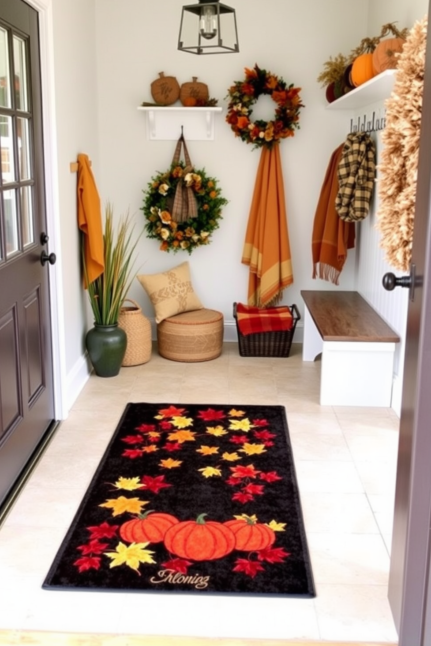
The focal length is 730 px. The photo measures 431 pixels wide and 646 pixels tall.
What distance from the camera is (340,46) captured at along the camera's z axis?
199 inches

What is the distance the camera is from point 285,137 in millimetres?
5125

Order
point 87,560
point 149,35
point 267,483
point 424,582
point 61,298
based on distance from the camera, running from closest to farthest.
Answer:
point 424,582 → point 87,560 → point 267,483 → point 61,298 → point 149,35

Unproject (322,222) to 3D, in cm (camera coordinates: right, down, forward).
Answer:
(74, -69, 506)

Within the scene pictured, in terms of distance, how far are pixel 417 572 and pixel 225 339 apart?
3.61 meters

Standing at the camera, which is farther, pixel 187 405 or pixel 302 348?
pixel 302 348

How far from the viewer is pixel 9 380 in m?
3.03

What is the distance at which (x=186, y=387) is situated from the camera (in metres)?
4.45

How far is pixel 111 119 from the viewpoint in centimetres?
518

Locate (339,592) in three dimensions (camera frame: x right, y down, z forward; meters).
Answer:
(0.41, 0.88, 2.40)

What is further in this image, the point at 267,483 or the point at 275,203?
the point at 275,203

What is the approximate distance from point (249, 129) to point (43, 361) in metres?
2.35

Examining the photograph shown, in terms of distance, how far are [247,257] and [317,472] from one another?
2326 millimetres

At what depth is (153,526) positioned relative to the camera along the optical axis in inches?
110

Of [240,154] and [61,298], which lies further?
[240,154]

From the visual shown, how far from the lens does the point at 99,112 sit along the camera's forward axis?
16.9ft

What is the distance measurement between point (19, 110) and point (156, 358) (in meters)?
2.26

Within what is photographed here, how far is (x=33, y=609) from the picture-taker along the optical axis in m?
2.30

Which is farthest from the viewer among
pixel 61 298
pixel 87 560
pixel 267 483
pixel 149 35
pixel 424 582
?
pixel 149 35

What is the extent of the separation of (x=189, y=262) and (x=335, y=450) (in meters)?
2.30

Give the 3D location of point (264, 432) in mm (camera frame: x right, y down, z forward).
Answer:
(251, 558, 3726)

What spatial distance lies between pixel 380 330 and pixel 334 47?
218cm

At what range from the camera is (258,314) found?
5.03 m
